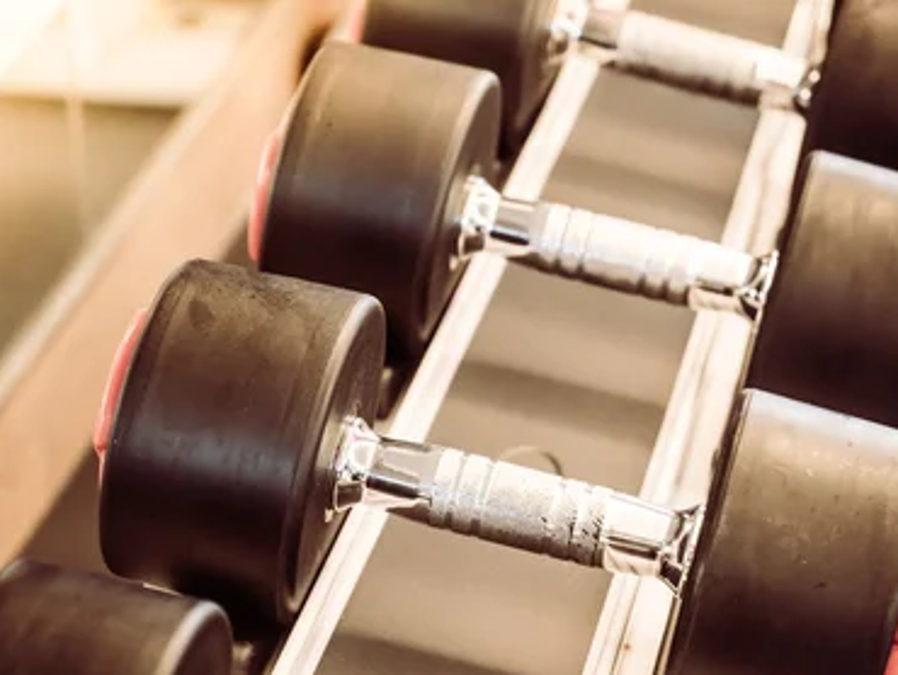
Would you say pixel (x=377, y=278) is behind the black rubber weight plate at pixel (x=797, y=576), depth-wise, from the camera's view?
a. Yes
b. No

a.

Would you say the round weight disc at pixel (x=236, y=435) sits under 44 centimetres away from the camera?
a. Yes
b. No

b.

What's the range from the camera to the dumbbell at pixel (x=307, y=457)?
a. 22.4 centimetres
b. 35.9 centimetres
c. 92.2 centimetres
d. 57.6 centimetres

c.

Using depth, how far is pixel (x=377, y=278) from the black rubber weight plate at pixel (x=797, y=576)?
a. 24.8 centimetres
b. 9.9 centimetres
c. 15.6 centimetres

a.

